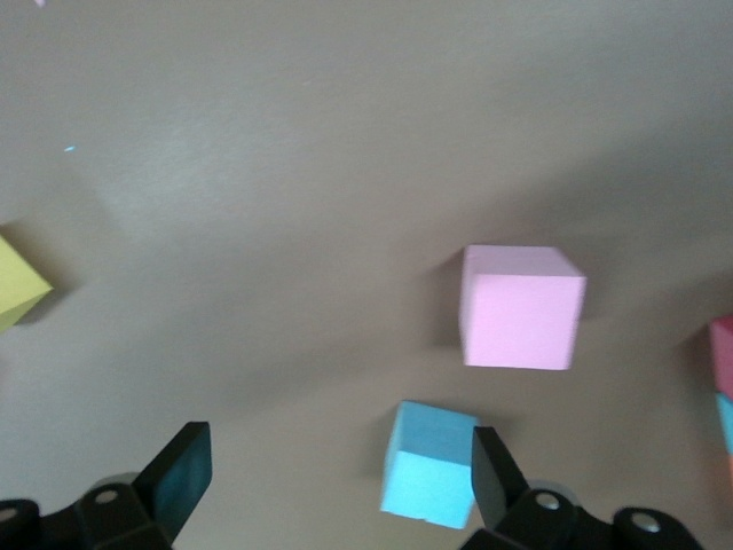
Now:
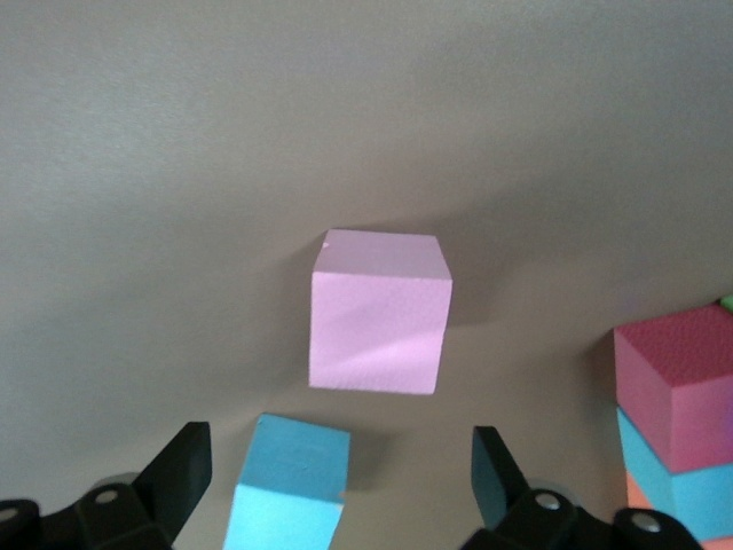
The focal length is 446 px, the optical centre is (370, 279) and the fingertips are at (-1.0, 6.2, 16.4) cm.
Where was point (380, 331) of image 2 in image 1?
[523, 319]
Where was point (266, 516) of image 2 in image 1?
[420, 479]
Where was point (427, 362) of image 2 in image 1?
[560, 344]
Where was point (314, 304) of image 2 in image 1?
[467, 300]
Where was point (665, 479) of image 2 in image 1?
out of view
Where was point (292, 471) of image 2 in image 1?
[438, 443]
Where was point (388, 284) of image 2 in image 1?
[530, 282]
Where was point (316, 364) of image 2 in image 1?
[472, 347]
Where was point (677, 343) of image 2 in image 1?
out of view
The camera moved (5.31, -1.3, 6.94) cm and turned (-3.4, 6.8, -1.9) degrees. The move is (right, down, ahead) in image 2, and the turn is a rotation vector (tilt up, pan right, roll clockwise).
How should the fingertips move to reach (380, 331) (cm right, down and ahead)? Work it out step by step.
Match in image 1: (523, 319)
Lens distortion: small
Without the rotation = (523, 319) rotated by (3.4, -6.8, 1.9) degrees = (465, 296)
Shift in x = 465 - 380 = 85 px
Pixels from centre = 465 - 370 = 95 px
Depth = (focal length * move right - pixels from centre * move ahead) / shift = (446 * 5.31 - 95 * 6.94) / 85 = (2368.26 - 659.3) / 85 = 1708.96 / 85 = 20.1 cm
Right of the camera = (x - centre x) * depth / focal length = (380 - 370) * 20.1 / 446 = 0.5 cm
Down from the camera = (y - centre y) * depth / focal length = (331 - 279) * 20.1 / 446 = 2.3 cm
From the fingertips = (right, down, depth) - fingertips = (0.5, 2.3, 20.1) - (-1.0, 6.2, 16.4) = (1.5, -3.9, 3.7) cm
If I closed now, would that point be between the fingertips? no
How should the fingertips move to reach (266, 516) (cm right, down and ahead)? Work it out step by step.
Match in image 1: (420, 479)
Lens distortion: small
Without the rotation = (420, 479) rotated by (3.4, -6.8, 1.9) degrees = (360, 448)
Shift in x = 360 - 266 = 94 px
Pixels from centre = 360 - 370 = -10 px
Depth = (focal length * move right - pixels from centre * move ahead) / shift = (446 * 5.31 - (-10) * 6.94) / 94 = (2368.26 - (-69.4)) / 94 = 2437.66 / 94 = 25.9 cm
Right of the camera = (x - centre x) * depth / focal length = (266 - 370) * 25.9 / 446 = -6.0 cm
Down from the camera = (y - centre y) * depth / focal length = (516 - 279) * 25.9 / 446 = 13.8 cm
From the fingertips = (right, down, depth) - fingertips = (-6.0, 13.8, 25.9) - (-1.0, 6.2, 16.4) = (-5.0, 7.6, 9.5) cm
If I closed now, would that point be between the fingertips? no
